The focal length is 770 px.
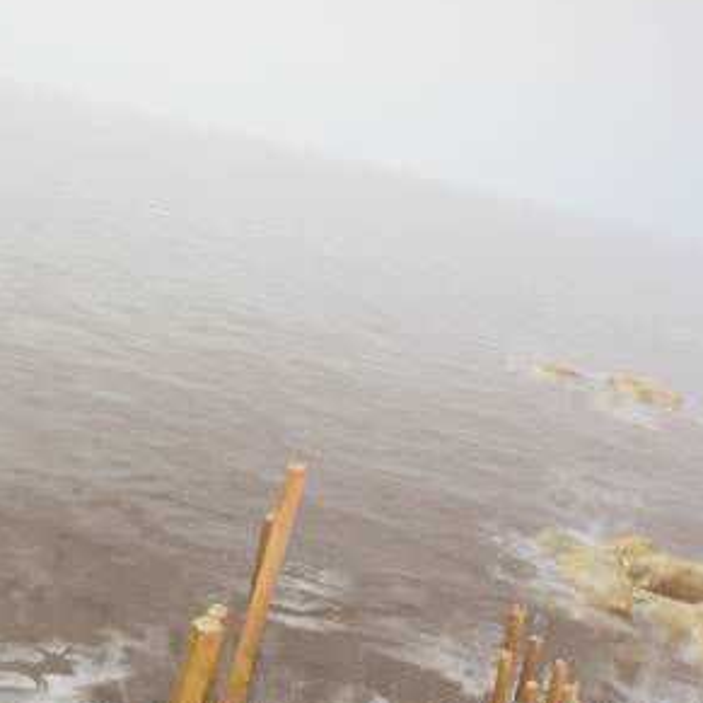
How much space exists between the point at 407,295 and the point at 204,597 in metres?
49.8

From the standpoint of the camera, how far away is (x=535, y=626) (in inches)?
844

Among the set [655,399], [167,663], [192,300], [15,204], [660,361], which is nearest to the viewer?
[167,663]

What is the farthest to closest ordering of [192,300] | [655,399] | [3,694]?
1. [192,300]
2. [655,399]
3. [3,694]

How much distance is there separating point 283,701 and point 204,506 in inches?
325

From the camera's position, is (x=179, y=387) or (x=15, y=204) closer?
(x=179, y=387)

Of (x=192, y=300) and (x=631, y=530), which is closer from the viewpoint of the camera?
(x=631, y=530)

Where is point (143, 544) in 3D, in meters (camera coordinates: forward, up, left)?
(22.52, -4.79, 5.26)

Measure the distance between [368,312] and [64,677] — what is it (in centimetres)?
4206

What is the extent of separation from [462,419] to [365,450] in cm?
794

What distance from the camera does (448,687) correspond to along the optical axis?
19266mm

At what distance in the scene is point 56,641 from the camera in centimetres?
1841

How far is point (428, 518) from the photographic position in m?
27.3

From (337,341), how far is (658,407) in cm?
1925

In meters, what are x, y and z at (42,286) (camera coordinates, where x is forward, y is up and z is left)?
(45.72, 4.07, 17.01)

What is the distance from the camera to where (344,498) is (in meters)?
27.5

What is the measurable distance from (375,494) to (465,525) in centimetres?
325

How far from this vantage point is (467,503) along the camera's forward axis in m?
29.0

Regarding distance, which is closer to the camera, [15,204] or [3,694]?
[3,694]

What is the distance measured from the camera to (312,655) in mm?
19447

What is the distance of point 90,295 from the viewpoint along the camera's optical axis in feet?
151

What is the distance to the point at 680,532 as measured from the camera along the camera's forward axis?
1193 inches

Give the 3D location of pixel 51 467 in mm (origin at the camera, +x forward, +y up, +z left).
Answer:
(25631, -3163, 8788)
